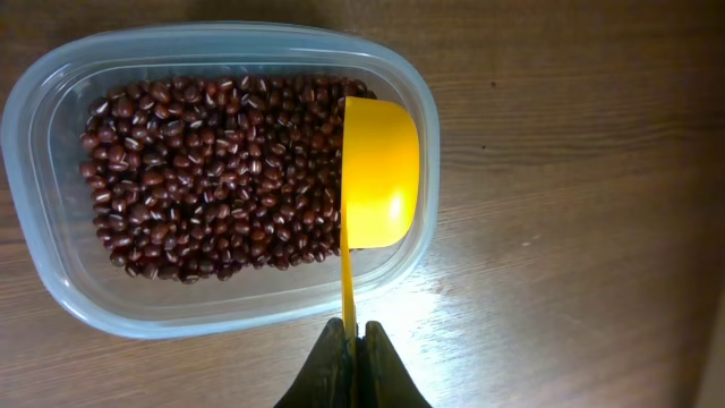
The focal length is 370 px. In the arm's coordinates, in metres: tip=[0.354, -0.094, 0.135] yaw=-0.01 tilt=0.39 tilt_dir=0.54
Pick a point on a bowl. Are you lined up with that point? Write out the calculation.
Bowl: pixel (134, 307)
Going straight down, the gripper lands at: (294, 229)
Error right in the picture ≈ -0.089 m
Error up in the picture ≈ -0.053 m
Picture right, in the arm's axes = (cos(yaw), sin(yaw)) = (cos(-0.01), sin(-0.01)) = (1.000, -0.010)
Picture up, in the arm's axes = (-sin(yaw), cos(yaw)) = (0.010, 1.000)
Move = error right × picture right + error up × picture up = -0.089 × (1.000, -0.010) + (-0.053) × (0.010, 1.000) = (-0.090, -0.052) m
New position = tip + move = (0.354, -0.094) + (-0.090, -0.052) = (0.264, -0.146) m
Length of the move = √((-0.090)² + (-0.052)²) = 0.104 m
Lined up (within 0.02 m)? 0.104 ≥ 0.02, so no
